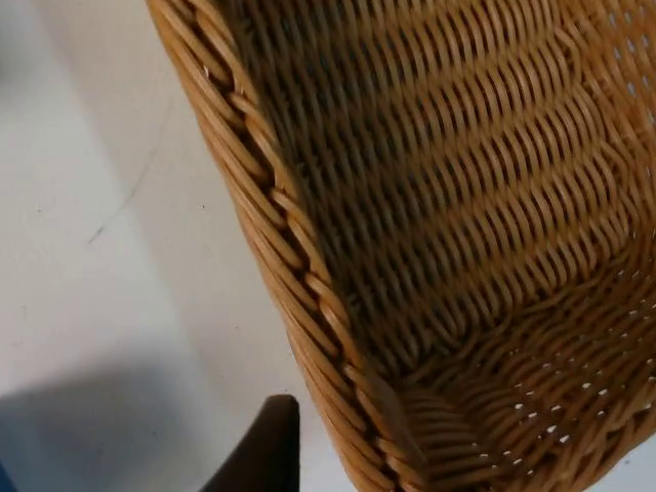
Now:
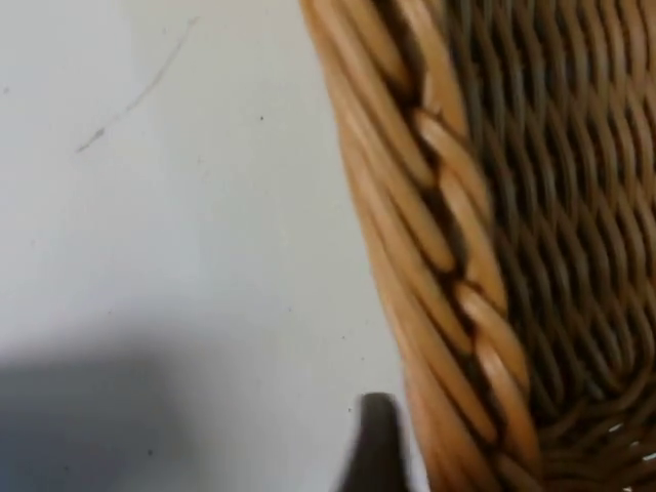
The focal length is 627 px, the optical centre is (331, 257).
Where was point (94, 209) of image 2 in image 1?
[102, 278]
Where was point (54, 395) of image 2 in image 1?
[88, 402]
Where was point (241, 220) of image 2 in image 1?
[199, 274]
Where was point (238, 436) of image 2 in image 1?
[213, 418]
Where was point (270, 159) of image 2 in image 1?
[213, 231]
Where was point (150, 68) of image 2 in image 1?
[129, 184]
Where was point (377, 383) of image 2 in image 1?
hidden
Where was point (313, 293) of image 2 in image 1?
[252, 316]
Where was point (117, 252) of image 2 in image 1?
[119, 304]
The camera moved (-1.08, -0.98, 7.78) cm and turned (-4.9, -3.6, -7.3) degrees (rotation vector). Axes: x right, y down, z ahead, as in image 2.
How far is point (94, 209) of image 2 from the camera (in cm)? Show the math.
Match in image 1: (102, 278)
Lens distortion: small
Without the rotation = (102, 278) rotated by (4.9, 3.6, 7.3) degrees = (148, 198)
Shift in x = 148 - 94 = 54 px
Pixels from centre = 148 - 331 = -183 px
Depth = (focal length × move right - pixels from centre × move ahead) / shift = (627 × (-1.08) - (-183) × 7.78) / 54 = (-677.16 - (-1423.74)) / 54 = 746.58 / 54 = 13.8 cm
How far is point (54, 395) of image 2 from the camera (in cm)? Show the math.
Match in image 1: (88, 402)
Lens distortion: small
Without the rotation = (88, 402) rotated by (4.9, 3.6, 7.3) degrees = (123, 316)
Shift in y = 316 - 395 = -79 px
Pixels from centre = 316 - 257 = 59 px
Depth = (focal length × move down - pixels from centre × move ahead) / shift = (627 × (-0.98) - 59 × 7.78) / (-79) = (-614.46 - 459.02) / (-79) = -1073.48 / (-79) = 13.6 cm
